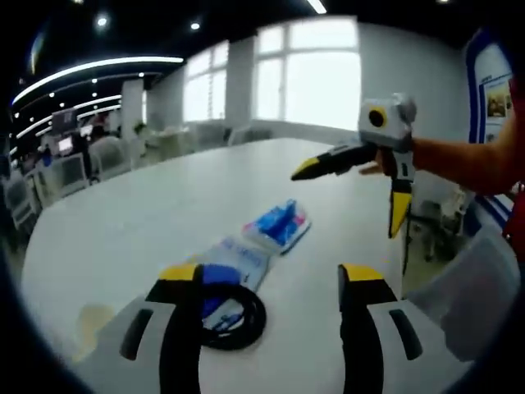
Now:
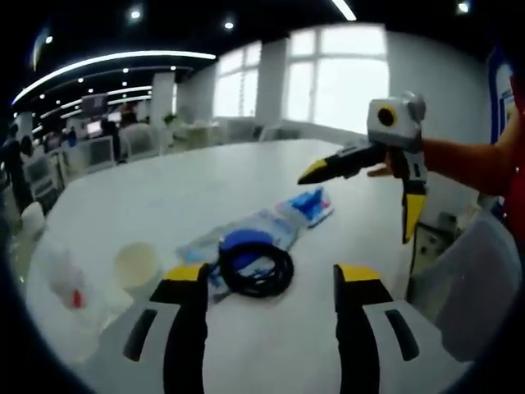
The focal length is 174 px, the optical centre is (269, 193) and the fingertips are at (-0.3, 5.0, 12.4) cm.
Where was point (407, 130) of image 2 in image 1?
[397, 131]
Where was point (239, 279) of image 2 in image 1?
[204, 332]
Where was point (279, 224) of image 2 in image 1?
[246, 256]
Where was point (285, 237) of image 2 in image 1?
[255, 272]
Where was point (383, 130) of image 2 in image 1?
[374, 130]
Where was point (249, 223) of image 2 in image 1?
[215, 255]
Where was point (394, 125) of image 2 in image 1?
[385, 126]
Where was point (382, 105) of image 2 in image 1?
[373, 107]
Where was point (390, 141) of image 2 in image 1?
[380, 141]
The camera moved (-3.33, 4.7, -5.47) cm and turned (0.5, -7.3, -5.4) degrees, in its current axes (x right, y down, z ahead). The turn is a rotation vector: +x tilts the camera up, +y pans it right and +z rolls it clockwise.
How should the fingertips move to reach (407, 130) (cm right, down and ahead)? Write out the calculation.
Match in image 1: (397, 131)
Lens distortion: too large to triangulate
Depth ~ 15.3 cm
Right of the camera ~ 16.9 cm
Down from the camera ~ -7.6 cm
From the fingertips = (right, down, depth) - fingertips = (16.9, -7.6, 15.3) - (-0.3, 5.0, 12.4) = (17.2, -12.6, 2.9) cm
If I closed now, would that point be between the fingertips? no
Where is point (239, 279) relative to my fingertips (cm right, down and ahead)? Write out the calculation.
Match in image 1: (204, 332)
Lens distortion: too large to triangulate
Depth ~ 21.5 cm
Right of the camera ~ -4.1 cm
Down from the camera ~ 11.8 cm
From the fingertips = (right, down, depth) - fingertips = (-4.1, 11.8, 21.5) - (-0.3, 5.0, 12.4) = (-3.8, 6.8, 9.1) cm
If I closed now, would that point be between the fingertips? no
